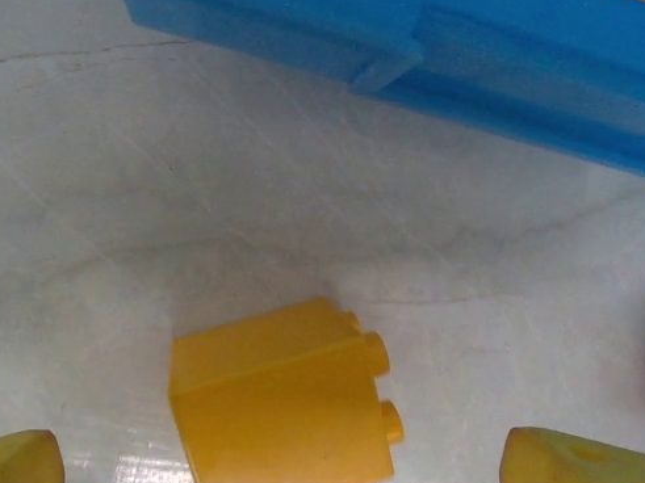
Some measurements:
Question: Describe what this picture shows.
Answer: A yellow toy building block lies on a pale, scratched surface between two yellowish gripper tips, with a blue plastic object along the top.

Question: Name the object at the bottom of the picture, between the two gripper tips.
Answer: A yellow toy building block

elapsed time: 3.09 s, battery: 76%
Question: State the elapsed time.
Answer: The elapsed time is 3.09 s.

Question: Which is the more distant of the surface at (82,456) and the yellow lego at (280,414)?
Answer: the surface at (82,456)

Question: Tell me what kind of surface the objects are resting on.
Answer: A pale grey, scratched surface

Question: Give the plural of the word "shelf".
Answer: Shelves

